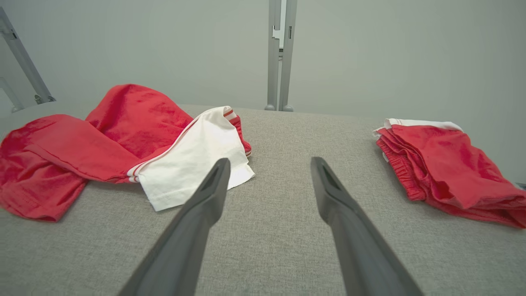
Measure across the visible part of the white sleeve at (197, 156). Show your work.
Actual span ~ 13.5 cm
Opposite edges: (130, 178), (241, 142)
Apparent span = sqrt((241 - 130)**2 + (178 - 142)**2) = 117 px
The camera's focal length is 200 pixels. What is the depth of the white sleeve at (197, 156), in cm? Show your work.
Distance = focal length * actual span / apparent span = 200 * 13.5 / 117 = 23.1 cm
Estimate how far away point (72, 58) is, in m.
0.753
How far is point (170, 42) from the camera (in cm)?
68.8
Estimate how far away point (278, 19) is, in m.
0.615
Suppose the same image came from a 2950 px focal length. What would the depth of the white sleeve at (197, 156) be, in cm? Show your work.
Distance = focal length * actual span / apparent span = 2950 * 13.5 / 117 = 340.4 cm
